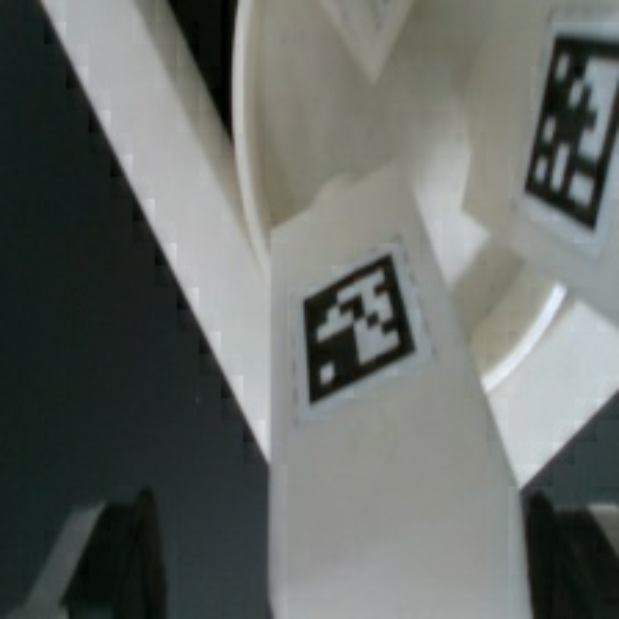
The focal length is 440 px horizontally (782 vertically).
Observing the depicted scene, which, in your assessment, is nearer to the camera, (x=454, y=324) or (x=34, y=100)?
(x=454, y=324)

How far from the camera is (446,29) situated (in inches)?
5.30

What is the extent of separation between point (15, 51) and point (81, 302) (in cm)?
5.3

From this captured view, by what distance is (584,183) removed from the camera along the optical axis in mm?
84

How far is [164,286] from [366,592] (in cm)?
11.8

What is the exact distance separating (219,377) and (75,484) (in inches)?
2.59

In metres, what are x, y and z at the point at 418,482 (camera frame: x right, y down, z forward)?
(0.016, 0.015, 0.065)

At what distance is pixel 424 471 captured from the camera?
6.6 cm

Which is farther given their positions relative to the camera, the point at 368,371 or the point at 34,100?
the point at 34,100

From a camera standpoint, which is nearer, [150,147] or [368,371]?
[368,371]

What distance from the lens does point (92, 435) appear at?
0.172 metres

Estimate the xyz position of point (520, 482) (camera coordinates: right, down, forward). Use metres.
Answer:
(0.064, 0.031, 0.135)

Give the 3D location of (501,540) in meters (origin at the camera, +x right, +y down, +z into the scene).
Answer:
(0.027, 0.019, 0.063)

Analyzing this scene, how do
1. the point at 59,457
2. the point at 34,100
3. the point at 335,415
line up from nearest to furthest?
1. the point at 335,415
2. the point at 34,100
3. the point at 59,457

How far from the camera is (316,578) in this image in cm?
6.4

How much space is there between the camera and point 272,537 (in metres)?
0.069

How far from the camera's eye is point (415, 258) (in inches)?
3.55

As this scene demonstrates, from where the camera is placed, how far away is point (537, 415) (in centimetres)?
13.1

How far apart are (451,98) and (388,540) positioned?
98 millimetres

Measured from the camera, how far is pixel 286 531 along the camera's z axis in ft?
0.224

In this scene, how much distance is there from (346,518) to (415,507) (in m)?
0.010

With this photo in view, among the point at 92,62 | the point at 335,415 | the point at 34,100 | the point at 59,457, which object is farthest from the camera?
the point at 59,457

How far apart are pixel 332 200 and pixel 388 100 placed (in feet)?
0.127
